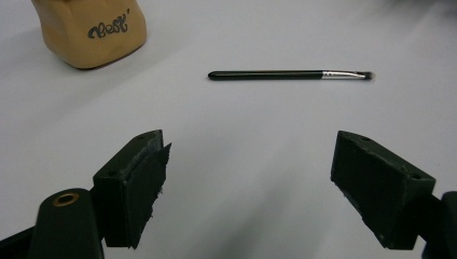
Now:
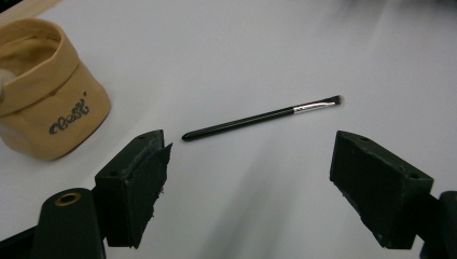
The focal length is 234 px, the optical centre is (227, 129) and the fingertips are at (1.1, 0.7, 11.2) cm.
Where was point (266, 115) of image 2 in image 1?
[294, 72]
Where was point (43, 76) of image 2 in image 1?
out of view
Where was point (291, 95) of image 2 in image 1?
[322, 61]
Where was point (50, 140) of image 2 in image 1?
[85, 44]
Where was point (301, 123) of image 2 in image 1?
[327, 90]
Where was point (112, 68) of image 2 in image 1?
[154, 13]
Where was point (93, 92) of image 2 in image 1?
[135, 14]
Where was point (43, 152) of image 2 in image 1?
[76, 56]
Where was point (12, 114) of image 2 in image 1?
[61, 1]
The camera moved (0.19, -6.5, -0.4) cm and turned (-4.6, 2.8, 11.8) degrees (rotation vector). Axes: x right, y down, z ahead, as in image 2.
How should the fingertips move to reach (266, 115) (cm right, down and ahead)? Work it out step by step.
In image 1: (294, 72)
Lens distortion: small
Without the rotation = (294, 72) rotated by (4.6, -2.8, -11.8) degrees = (268, 41)
Disparity in y = 41 - 115 = -74 px
Pixels from centre = 41 - 129 = -88 px
Depth = (focal length × move down - pixels from centre × move ahead) / disparity = (234 × (-6.5) - (-88) × (-0.4)) / (-74) = (-1521 - 35.2) / (-74) = -1556.2 / (-74) = 21.0 cm
Right of the camera = (x - centre x) × depth / focal length = (266 - 227) × 21.0 / 234 = 3.5 cm
Down from the camera = (y - centre y) × depth / focal length = (115 - 129) × 21.0 / 234 = -1.3 cm
Offset = (right, down, depth) - fingertips = (3.5, -1.3, 21.0) - (1.1, 0.7, 11.2) = (2.4, -2.0, 9.8) cm
Between the fingers? no
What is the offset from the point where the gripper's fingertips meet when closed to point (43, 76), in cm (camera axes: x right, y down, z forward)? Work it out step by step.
In image 1: out of view, so can't triangulate
Depth ≈ 15.0 cm
Right of the camera = (x - centre x) × depth / focal length = (43 - 227) × 15.0 / 234 = -11.8 cm
Down from the camera = (y - centre y) × depth / focal length = (76 - 129) × 15.0 / 234 = -3.4 cm
Offset = (right, down, depth) - fingertips = (-11.8, -3.4, 15.0) - (1.1, 0.7, 11.2) = (-12.9, -4.1, 3.8) cm
Between the fingers? no
